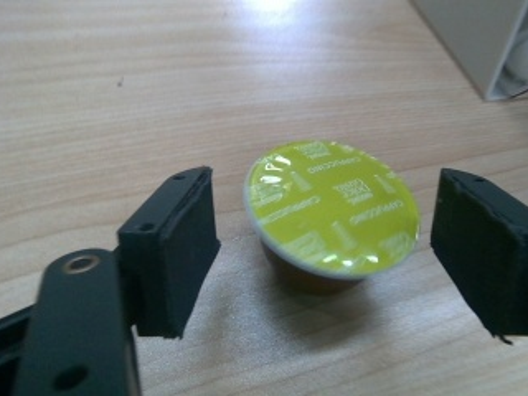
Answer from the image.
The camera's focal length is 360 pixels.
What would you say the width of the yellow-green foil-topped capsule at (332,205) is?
41 mm
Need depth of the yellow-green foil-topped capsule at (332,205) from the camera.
103 mm
